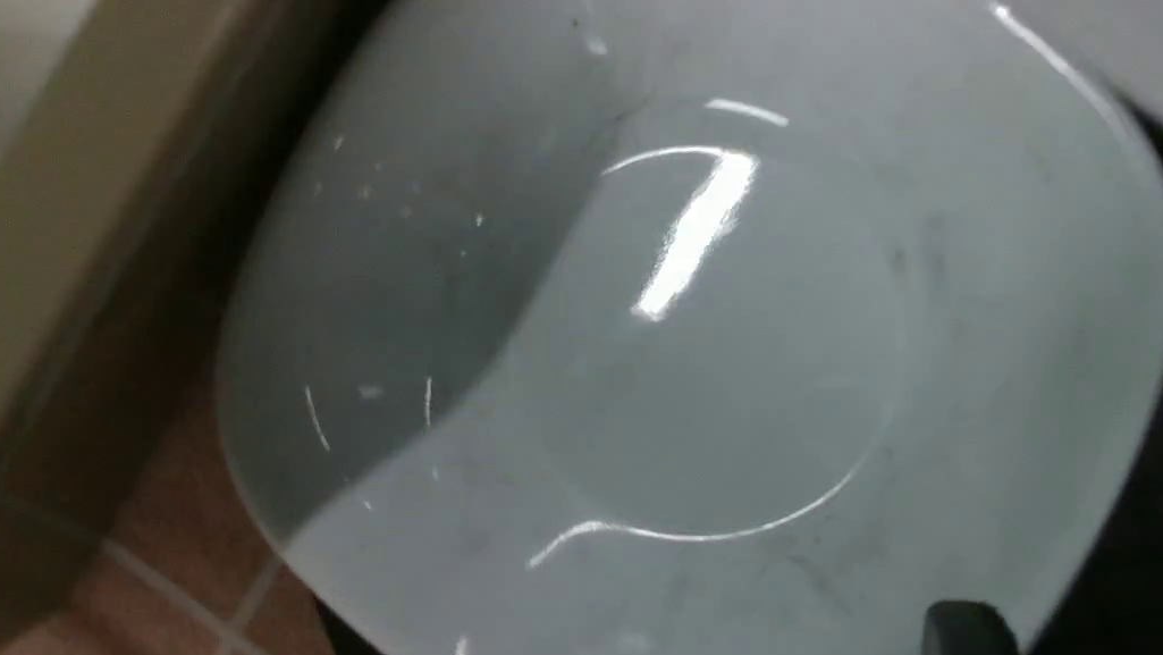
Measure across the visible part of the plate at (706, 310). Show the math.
True size ≈ 12.5 cm
Opposite edges: (304, 140), (1088, 547)
Size in pixels = √((1088 − 304)² + (547 − 140)²) = 883 px
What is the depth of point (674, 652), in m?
0.156
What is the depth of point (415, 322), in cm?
16.7
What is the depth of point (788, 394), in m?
0.162
